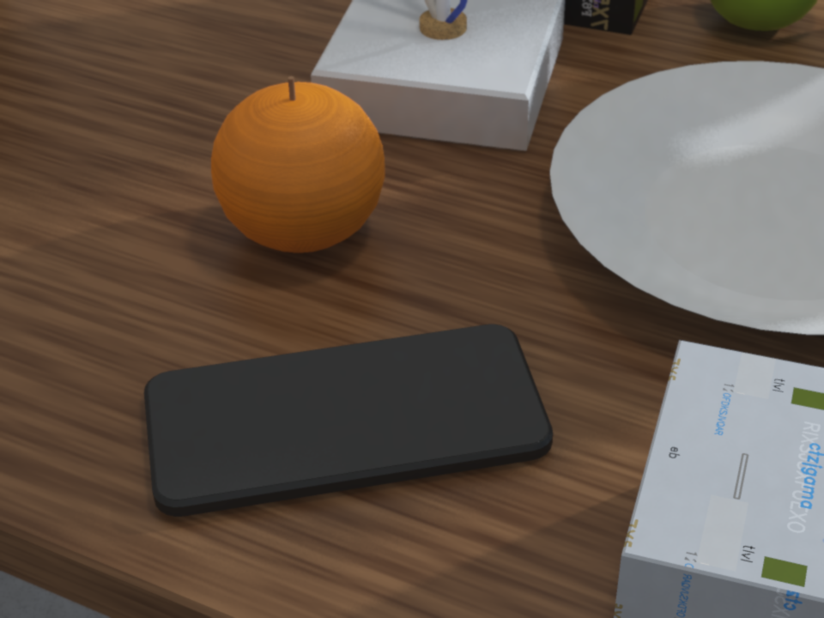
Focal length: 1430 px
What distance separates the spot at pixel (502, 369) from the phone at pixel (342, 419) in centimeters?
Answer: roughly 6.6 centimeters
Guess how far the phone at pixel (342, 419) is from the lens. (Unit: centimeters)
Answer: roughly 52.6 centimeters
Of the spot at pixel (491, 142) and the spot at pixel (502, 369), which has the smaller depth?
Answer: the spot at pixel (502, 369)
What's the distance to the spot at pixel (222, 439) from the camera position in centimeters?
Answer: roughly 52.0 centimeters
